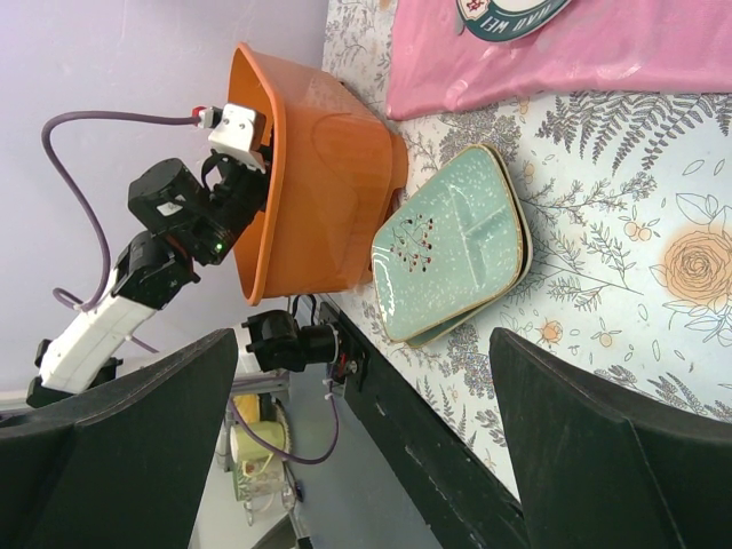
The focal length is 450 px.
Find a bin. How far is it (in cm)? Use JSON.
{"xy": [339, 165], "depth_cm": 49.7}
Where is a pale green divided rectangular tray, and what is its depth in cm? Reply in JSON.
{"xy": [451, 252], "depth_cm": 43.0}
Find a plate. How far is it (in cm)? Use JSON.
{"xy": [492, 20], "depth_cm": 38.5}
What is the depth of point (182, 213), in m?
0.471
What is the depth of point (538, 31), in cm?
34.3
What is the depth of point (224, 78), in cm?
80.7
